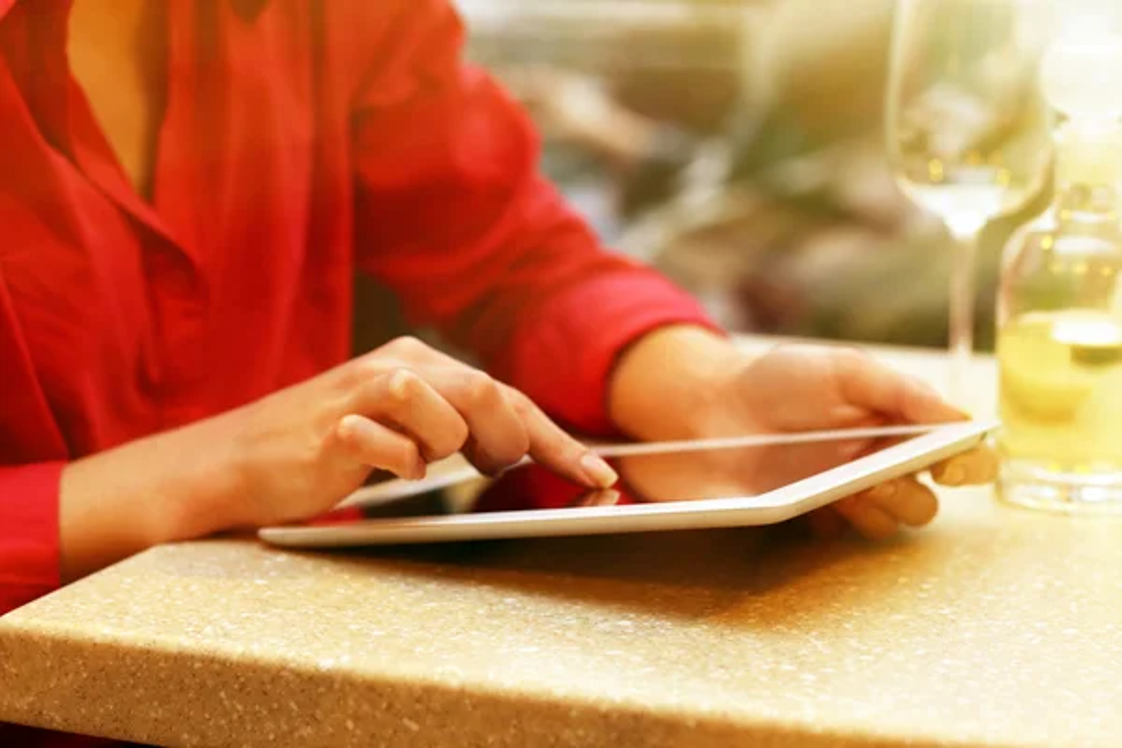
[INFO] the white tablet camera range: 71.1 cm
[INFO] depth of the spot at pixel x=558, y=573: 71.5 cm
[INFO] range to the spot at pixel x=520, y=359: 100.5 cm
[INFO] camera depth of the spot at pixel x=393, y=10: 101.6 cm
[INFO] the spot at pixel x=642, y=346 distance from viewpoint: 94.3 cm
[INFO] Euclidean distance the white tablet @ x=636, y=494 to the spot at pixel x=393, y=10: 38.7 cm
